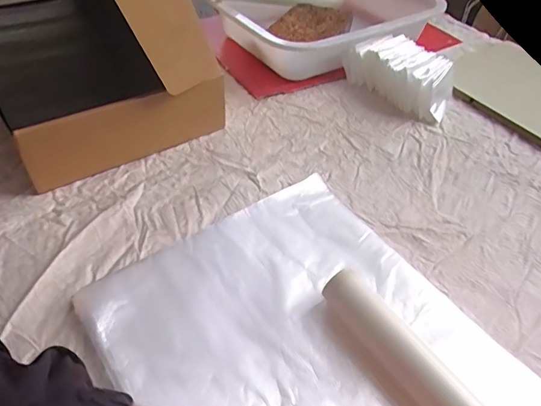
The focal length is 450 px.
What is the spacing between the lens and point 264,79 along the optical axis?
0.717 meters

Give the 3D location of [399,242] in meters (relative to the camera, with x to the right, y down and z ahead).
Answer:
(0.147, 0.045, 0.507)

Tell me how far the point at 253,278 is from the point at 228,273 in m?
0.026

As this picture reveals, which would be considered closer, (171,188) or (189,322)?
(189,322)

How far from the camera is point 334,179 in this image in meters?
0.573

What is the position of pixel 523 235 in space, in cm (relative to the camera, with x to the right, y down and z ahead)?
(30.1, 3.8, 53.1)

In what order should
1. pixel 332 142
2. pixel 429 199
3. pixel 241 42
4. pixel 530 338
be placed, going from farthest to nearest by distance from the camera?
pixel 241 42 → pixel 332 142 → pixel 429 199 → pixel 530 338

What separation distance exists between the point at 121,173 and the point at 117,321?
0.216 m

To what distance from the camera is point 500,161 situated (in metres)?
0.622

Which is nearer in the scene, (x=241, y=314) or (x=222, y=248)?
(x=241, y=314)

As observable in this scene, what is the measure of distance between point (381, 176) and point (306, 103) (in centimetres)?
17.6

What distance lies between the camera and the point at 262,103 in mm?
676

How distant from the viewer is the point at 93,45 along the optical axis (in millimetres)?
609

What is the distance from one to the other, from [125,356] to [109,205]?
191mm

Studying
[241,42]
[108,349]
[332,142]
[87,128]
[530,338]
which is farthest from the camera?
[241,42]

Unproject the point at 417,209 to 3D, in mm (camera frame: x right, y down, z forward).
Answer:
(180, 8, 546)

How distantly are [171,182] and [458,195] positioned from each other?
0.363m

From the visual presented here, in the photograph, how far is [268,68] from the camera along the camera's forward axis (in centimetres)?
73.5

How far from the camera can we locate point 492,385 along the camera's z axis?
39.0cm

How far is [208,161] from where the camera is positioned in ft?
1.889

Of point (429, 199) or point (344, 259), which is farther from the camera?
point (429, 199)

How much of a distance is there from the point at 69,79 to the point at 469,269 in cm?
52.8

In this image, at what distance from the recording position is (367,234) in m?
0.495
